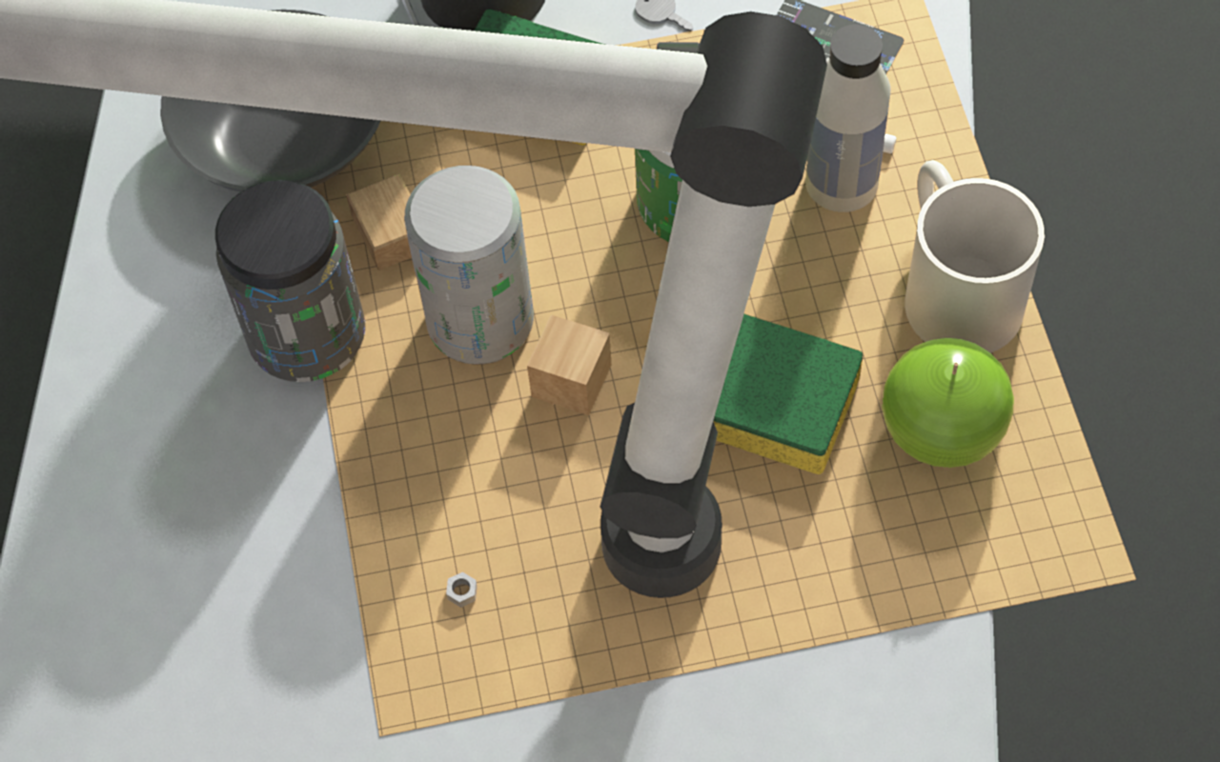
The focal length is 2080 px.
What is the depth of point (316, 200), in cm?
118.6
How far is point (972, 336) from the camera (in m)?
1.24
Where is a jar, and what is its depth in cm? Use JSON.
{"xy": [290, 280], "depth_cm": 116.8}
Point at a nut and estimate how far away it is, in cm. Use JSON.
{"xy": [460, 581], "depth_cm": 119.1}
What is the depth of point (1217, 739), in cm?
197.7
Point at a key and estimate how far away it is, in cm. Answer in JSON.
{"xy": [660, 12], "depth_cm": 139.5}
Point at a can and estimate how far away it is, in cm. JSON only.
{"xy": [470, 263], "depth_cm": 116.5}
